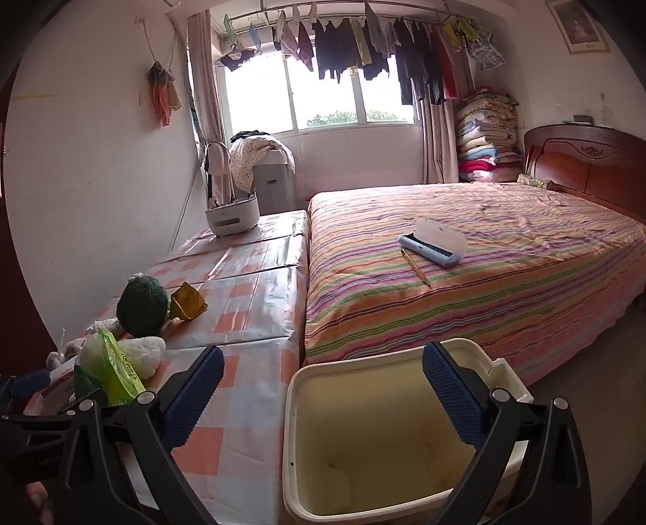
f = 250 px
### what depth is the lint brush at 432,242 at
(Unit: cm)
The camera sees the lint brush at 432,242 at a depth of 47.1 cm.

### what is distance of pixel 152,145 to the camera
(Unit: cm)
The camera sees pixel 152,145 at a depth of 95.0 cm.

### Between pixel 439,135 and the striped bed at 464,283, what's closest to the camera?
Looking at pixel 439,135 and the striped bed at 464,283, what sits nearer the lens is the striped bed at 464,283.

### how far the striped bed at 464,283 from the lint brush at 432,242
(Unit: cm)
Measured point to point, the striped bed at 464,283 and the lint brush at 432,242 are 13.1 cm apart.

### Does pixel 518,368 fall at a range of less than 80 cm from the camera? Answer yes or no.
yes

